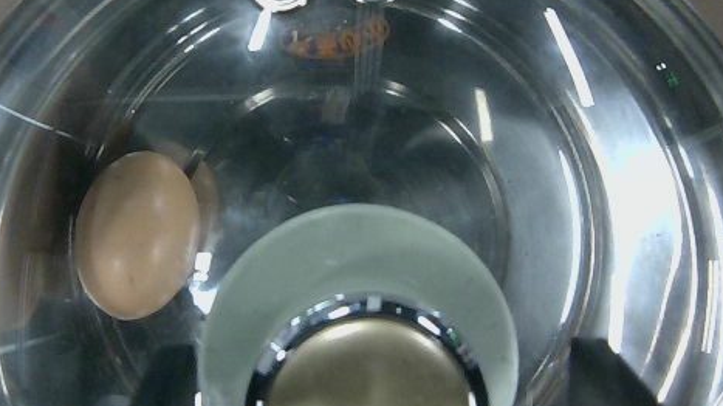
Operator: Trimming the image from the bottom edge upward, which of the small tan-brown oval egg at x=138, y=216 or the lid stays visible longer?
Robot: The lid
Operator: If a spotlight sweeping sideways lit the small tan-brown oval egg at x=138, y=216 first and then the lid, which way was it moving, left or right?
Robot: Right
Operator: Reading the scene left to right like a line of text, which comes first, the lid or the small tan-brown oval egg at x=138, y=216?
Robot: The small tan-brown oval egg
